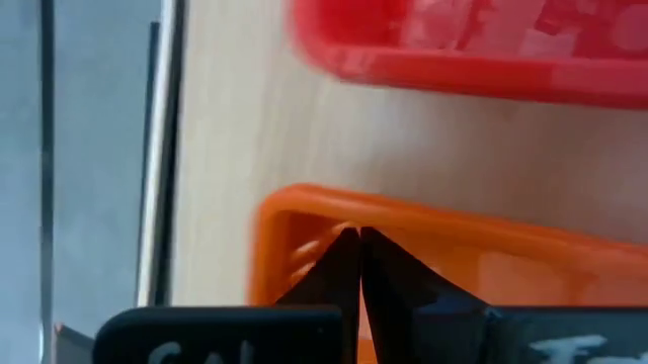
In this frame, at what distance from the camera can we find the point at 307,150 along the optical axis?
0.485 ft

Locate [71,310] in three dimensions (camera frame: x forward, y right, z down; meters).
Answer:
(1.585, -1.250, 0.614)

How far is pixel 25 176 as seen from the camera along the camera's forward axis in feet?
5.074

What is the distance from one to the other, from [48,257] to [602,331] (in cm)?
209.9

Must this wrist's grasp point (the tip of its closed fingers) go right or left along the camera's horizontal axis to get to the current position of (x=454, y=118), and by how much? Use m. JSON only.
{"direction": "right", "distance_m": 0.039}

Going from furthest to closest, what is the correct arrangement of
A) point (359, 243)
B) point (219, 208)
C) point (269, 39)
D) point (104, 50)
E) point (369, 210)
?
1. point (104, 50)
2. point (219, 208)
3. point (269, 39)
4. point (369, 210)
5. point (359, 243)

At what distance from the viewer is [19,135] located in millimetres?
1505

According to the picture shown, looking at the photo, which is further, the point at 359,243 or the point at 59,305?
the point at 59,305

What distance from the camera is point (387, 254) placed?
83 millimetres

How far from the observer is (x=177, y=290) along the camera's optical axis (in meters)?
0.193

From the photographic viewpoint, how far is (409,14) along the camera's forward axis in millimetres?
127

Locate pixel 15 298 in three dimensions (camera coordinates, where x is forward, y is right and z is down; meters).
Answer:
(1.748, -1.674, 0.610)

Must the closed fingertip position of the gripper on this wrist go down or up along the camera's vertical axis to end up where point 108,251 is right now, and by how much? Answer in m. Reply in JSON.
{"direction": "down", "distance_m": 0.269}

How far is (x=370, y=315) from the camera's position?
0.294 ft

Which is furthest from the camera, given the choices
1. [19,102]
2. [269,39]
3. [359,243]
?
[19,102]

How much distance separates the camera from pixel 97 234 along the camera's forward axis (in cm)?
143.6

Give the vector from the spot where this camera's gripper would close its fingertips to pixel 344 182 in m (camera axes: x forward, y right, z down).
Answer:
(0.037, -0.002, -0.020)

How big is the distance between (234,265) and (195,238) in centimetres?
2.8

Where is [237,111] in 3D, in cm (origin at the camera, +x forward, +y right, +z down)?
(15.6, -4.3, -3.5)

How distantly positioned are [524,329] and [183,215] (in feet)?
0.589

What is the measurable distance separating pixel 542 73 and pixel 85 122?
167.1 cm

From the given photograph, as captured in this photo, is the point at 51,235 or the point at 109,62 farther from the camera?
the point at 51,235

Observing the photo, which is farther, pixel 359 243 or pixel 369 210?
pixel 369 210

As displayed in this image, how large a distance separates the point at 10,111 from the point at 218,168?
195.2cm

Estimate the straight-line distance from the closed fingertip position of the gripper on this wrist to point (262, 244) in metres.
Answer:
0.038

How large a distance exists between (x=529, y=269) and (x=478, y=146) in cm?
5.1

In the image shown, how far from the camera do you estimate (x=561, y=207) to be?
0.119 metres
